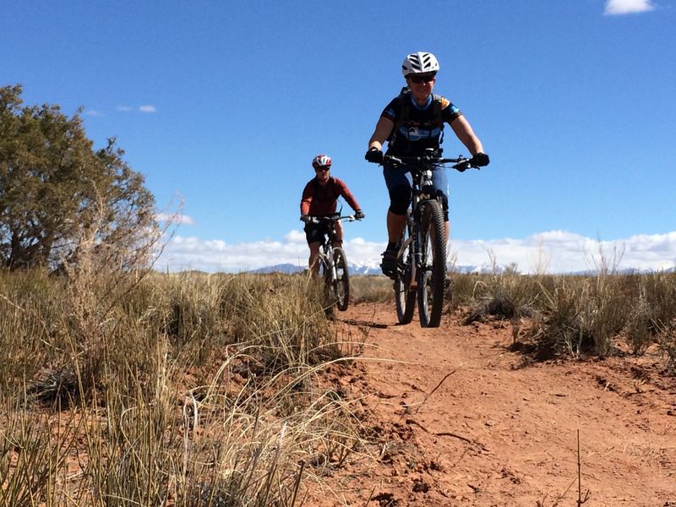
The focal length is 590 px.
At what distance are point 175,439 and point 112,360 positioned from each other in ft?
5.45

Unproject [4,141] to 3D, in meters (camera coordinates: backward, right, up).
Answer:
(-20.47, -11.51, 3.87)

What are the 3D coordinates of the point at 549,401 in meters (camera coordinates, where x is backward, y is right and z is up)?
(-4.79, 1.71, -1.20)

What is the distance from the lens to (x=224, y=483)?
222 cm

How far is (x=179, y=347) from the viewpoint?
4047 mm

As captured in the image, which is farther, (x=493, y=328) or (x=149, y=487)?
(x=493, y=328)

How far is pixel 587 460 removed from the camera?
11.4ft

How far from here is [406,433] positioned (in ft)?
11.0

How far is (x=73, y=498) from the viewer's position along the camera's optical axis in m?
2.08

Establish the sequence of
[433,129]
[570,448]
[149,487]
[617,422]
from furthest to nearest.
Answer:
[433,129] → [617,422] → [570,448] → [149,487]

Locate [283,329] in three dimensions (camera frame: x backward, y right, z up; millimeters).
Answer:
(-4516, -415, -576)

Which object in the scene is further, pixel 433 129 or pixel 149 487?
pixel 433 129

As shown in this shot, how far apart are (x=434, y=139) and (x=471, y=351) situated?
259 cm

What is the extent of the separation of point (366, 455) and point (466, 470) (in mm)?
572

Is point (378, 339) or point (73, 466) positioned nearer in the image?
point (73, 466)

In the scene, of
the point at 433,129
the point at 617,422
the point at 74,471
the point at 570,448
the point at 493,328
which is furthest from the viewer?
the point at 493,328

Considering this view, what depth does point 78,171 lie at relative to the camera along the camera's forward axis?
2258 cm

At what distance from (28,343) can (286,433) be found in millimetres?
2472

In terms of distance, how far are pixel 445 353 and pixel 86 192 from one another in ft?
62.8

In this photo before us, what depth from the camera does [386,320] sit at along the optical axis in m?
8.74

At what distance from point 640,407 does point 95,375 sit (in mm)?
4095

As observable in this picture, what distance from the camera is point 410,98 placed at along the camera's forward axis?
5.63 metres

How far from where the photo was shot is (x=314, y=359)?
4.34m
